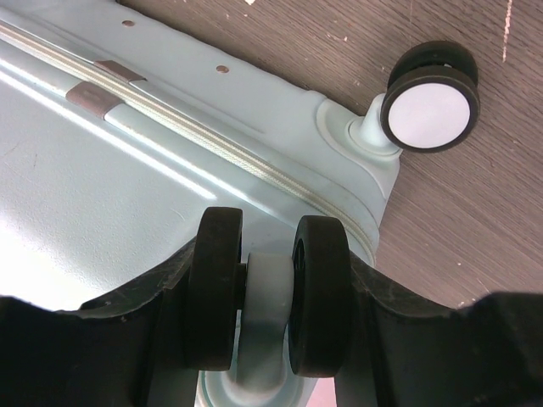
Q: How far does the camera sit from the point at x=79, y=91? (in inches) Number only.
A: 8.8
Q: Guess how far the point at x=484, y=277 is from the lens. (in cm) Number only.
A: 32.4
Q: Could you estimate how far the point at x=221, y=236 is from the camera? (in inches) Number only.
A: 4.2
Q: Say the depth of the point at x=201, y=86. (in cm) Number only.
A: 26.0
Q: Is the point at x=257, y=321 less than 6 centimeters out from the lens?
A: no
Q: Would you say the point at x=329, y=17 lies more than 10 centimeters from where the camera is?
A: yes
